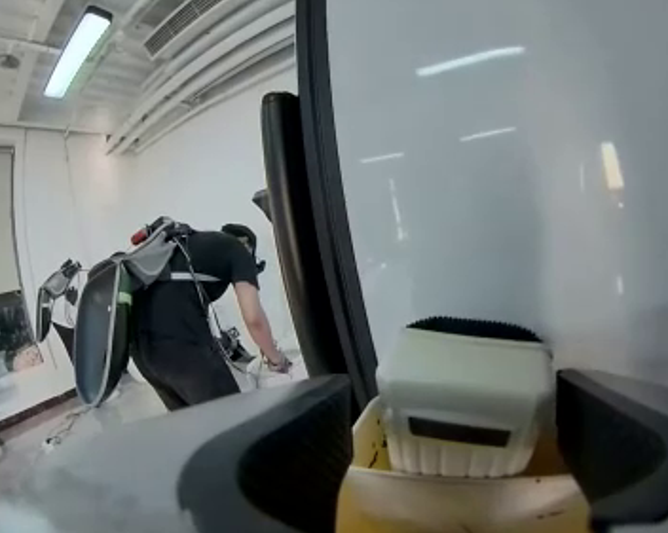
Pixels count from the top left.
<question>Which is farther from the spot the photo was taken from, the surface at 412,188 or the surface at 534,224?</question>
<answer>The surface at 412,188.</answer>
<question>Which is farther from the spot the photo was taken from, the surface at 359,365 or the surface at 437,202?</question>
<answer>The surface at 359,365.</answer>
<question>Which is farther from the spot the photo was taken from, the surface at 617,205 or the surface at 272,135?</question>
<answer>The surface at 272,135.</answer>
<question>Guess how far the surface at 285,224 is from the lens. I need it in centimetres.</question>
<answer>15.7 centimeters.</answer>
<question>How far is the surface at 285,224 away from the surface at 412,188, in centimetres?</question>
<answer>6.9 centimeters.</answer>
